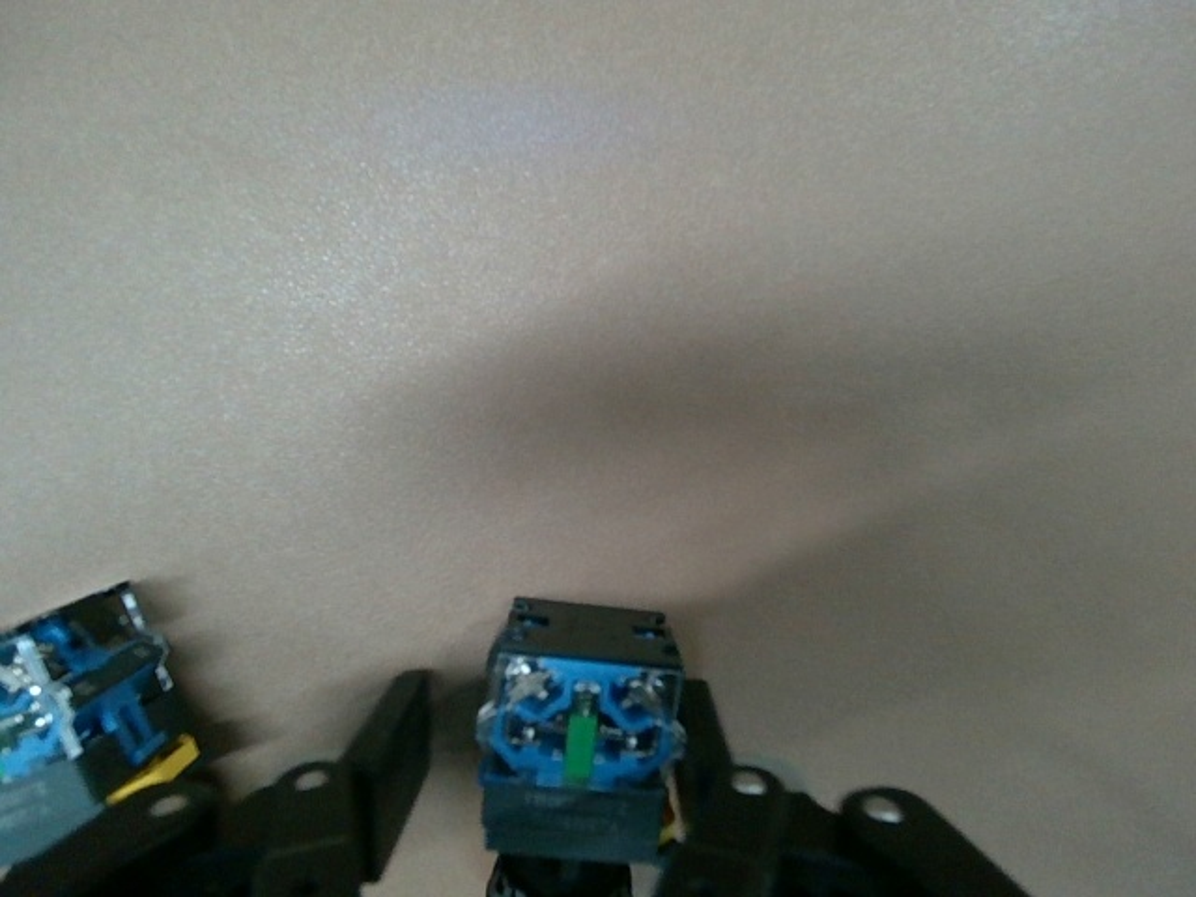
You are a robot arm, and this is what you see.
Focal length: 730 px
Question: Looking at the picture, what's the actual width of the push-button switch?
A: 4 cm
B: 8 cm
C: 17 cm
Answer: A

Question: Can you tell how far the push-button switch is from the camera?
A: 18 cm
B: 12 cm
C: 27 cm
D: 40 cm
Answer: B

